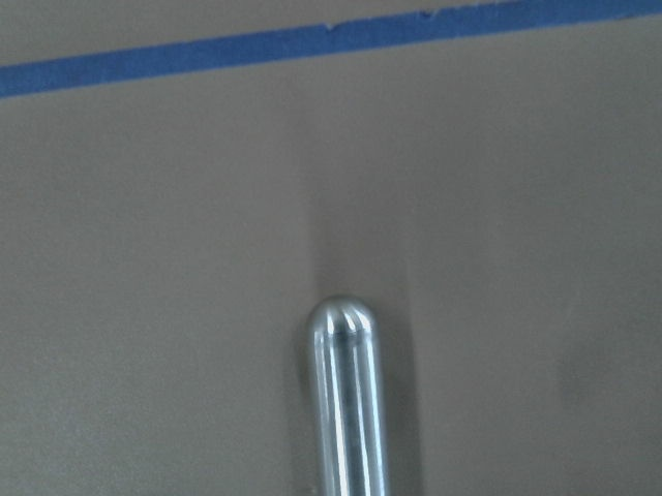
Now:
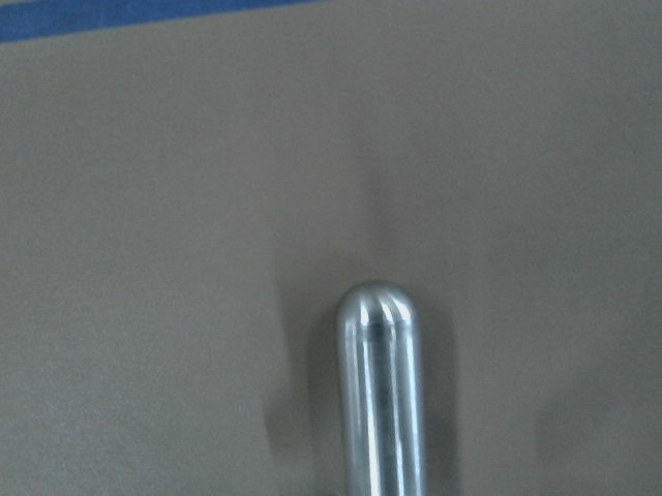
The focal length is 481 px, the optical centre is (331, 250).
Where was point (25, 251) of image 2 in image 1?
[33, 273]
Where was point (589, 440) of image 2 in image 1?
[531, 432]
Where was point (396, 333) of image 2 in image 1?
[358, 340]
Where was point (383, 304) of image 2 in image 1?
[346, 315]
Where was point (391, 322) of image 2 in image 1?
[353, 331]
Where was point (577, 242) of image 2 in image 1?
[512, 259]
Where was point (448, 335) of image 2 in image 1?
[405, 341]
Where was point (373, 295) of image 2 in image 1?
[338, 307]
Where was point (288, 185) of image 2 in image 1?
[263, 213]
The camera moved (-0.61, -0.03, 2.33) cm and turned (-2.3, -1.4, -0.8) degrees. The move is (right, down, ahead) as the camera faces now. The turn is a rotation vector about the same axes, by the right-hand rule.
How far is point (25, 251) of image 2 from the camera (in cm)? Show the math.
In image 1: (33, 273)
Lens distortion: small
Without the rotation = (33, 273) rotated by (2.3, 1.4, 0.8) degrees = (49, 249)
Parallax in x = 49 - 25 = 24 px
Pixels from centre = 49 - 331 = -282 px
Depth = (focal length * move right - pixels from centre * move ahead) / parallax = (481 * (-0.61) - (-282) * 2.33) / 24 = (-293.41 - (-657.06)) / 24 = 363.65 / 24 = 15.2 cm
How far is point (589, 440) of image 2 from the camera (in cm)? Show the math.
In image 1: (531, 432)
Lens distortion: small
Without the rotation = (531, 432) rotated by (2.3, 1.4, 0.8) degrees = (539, 415)
Parallax in x = 539 - 589 = -50 px
Pixels from centre = 539 - 331 = 208 px
Depth = (focal length * move right - pixels from centre * move ahead) / parallax = (481 * (-0.61) - 208 * 2.33) / (-50) = (-293.41 - 484.64) / (-50) = -778.05 / (-50) = 15.6 cm
